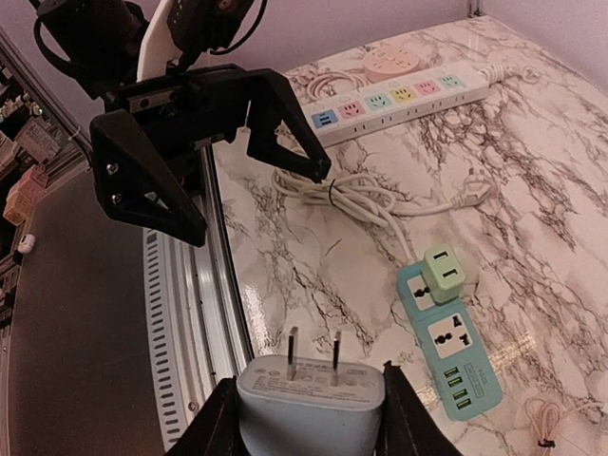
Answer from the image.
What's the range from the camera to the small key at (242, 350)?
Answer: not in view
